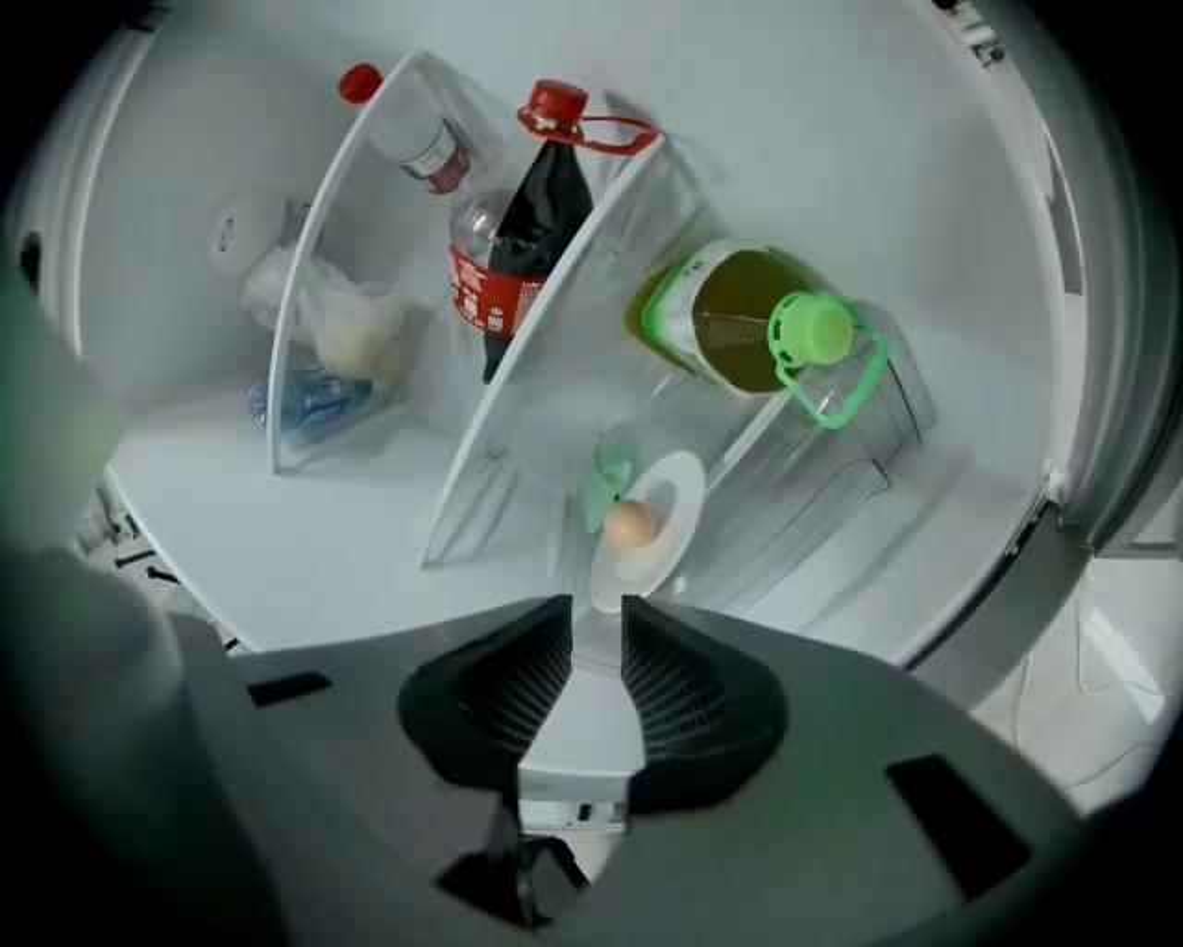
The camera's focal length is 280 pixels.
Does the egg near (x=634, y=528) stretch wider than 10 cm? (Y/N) N
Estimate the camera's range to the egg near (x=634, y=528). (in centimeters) 21.5 cm
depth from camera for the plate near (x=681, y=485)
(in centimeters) 22.0 cm
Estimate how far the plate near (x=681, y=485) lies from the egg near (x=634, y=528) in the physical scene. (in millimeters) 51 mm
